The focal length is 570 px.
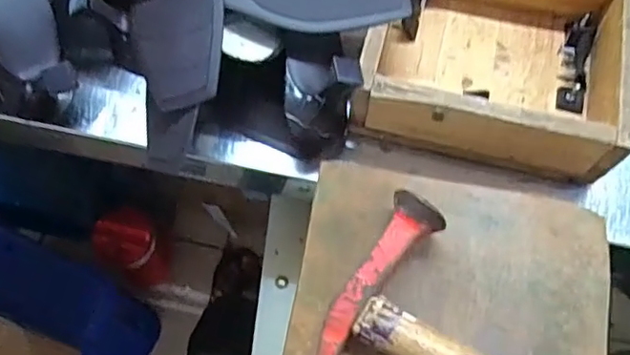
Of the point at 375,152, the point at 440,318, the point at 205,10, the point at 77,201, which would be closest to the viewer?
the point at 440,318

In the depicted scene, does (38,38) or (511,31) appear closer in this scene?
(38,38)

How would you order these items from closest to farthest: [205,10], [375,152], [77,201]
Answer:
[205,10], [375,152], [77,201]

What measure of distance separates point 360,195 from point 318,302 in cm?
7.6

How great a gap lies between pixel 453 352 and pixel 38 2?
1.148 feet

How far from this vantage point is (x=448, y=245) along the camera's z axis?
360mm

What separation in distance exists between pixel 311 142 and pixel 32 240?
753mm

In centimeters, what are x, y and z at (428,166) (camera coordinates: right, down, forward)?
(8.5, -0.8, 43.6)

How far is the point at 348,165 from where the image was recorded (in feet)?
1.255

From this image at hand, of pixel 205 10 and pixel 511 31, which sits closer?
pixel 205 10

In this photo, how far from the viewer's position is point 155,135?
40.8cm

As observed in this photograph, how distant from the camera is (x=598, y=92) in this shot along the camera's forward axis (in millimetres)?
414

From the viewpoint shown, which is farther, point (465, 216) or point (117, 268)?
point (117, 268)

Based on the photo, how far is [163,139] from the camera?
39.5cm

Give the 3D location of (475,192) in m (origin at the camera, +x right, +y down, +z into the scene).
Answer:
(0.104, 0.010, 0.375)

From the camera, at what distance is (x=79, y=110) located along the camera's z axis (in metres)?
0.428

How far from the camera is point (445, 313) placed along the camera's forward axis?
0.346 metres

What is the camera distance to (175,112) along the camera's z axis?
38.3 centimetres

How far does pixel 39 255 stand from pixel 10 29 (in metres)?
0.663

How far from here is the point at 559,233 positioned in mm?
364

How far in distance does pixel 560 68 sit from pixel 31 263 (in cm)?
84.1

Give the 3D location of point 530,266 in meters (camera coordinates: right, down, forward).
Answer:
(0.132, 0.055, 0.357)

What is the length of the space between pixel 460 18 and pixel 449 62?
0.149ft
